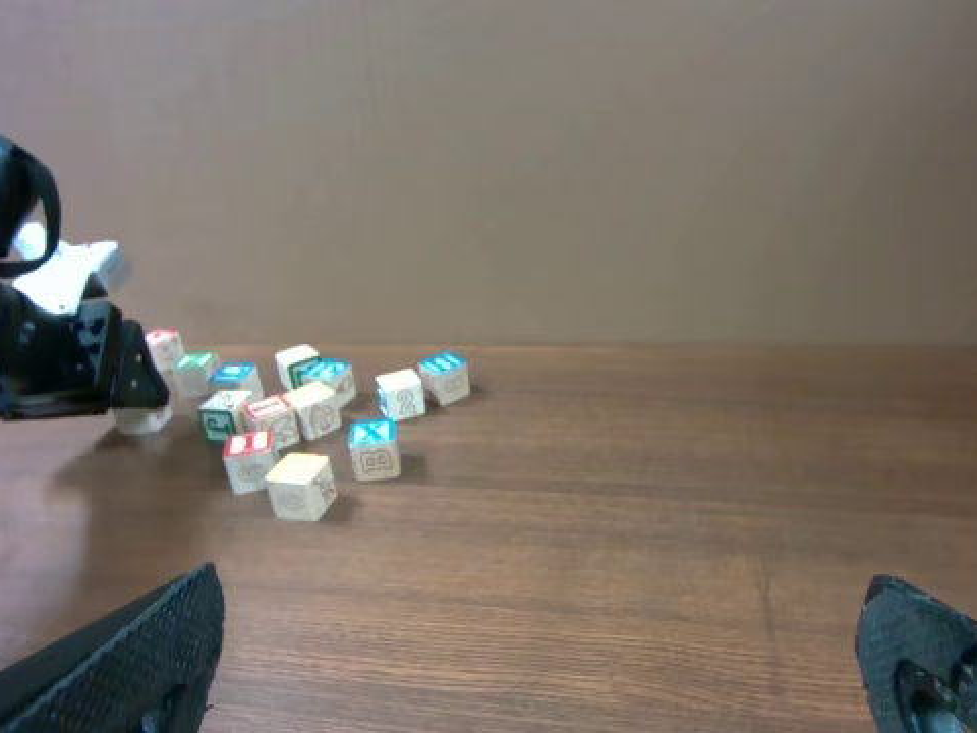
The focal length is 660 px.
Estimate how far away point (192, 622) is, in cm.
8.7
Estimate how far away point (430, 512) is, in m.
0.41
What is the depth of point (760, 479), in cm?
42.1
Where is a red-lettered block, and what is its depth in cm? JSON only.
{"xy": [269, 414], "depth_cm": 47.5}
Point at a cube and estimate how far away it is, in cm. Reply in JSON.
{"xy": [300, 479], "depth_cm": 40.0}
